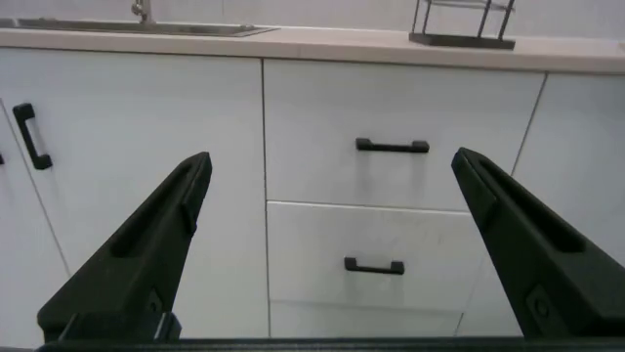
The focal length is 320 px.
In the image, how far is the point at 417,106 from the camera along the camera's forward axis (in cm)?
43.6

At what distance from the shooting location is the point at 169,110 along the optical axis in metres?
0.445

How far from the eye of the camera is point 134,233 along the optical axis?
0.286ft

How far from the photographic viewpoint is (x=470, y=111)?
0.438 metres

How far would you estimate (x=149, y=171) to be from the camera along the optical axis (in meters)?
0.487

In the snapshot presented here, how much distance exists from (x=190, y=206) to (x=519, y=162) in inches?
19.84

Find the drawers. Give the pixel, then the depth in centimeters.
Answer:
(392, 147), 44.3 centimeters

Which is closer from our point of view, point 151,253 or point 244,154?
point 151,253

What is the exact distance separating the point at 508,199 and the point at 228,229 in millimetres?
480

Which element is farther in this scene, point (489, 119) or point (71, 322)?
point (489, 119)

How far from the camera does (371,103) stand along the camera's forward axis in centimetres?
43.5

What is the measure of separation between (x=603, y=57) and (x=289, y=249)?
0.508 meters

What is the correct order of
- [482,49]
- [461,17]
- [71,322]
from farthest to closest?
[461,17] > [482,49] > [71,322]

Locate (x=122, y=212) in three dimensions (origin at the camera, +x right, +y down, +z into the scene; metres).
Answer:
(-0.309, 0.051, 0.520)

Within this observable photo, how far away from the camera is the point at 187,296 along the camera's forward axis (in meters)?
0.594

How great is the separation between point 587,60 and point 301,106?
36.7 centimetres

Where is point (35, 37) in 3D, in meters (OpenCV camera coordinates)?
(-0.349, -0.183, 0.402)

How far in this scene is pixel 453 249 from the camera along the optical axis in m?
0.535
